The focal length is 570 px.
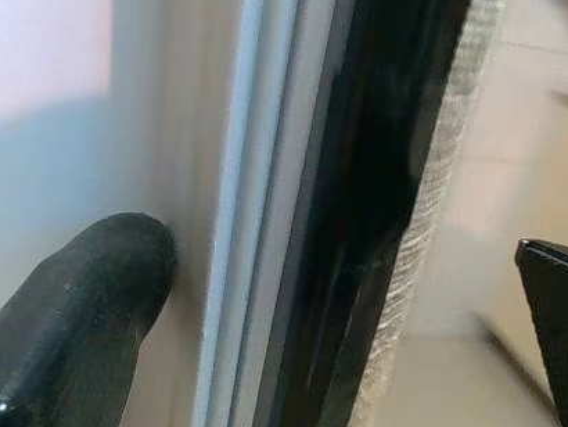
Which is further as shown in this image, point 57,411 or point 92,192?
point 92,192

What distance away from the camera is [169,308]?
0.107 m

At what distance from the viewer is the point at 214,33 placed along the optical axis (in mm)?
82

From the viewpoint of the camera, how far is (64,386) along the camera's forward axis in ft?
0.209

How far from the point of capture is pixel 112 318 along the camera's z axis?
76 millimetres

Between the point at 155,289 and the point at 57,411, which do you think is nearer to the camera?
the point at 57,411

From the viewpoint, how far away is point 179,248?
10.2 centimetres

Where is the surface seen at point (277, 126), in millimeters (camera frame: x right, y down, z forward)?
(-1, -13, 82)

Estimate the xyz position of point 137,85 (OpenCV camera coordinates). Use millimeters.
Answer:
(-26, -23, 100)

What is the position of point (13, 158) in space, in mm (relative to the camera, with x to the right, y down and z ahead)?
(-48, -10, 100)

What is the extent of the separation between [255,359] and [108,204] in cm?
4.0

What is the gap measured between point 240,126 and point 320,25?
18 mm

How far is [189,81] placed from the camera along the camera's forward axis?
0.298 ft

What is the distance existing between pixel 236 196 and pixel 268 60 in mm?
22

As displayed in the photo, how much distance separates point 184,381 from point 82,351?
0.142 feet

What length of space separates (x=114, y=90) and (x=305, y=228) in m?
0.042

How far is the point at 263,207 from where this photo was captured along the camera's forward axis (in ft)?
0.289

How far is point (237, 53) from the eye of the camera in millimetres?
77

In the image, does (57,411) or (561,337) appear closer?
(57,411)

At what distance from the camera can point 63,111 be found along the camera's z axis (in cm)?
9.9
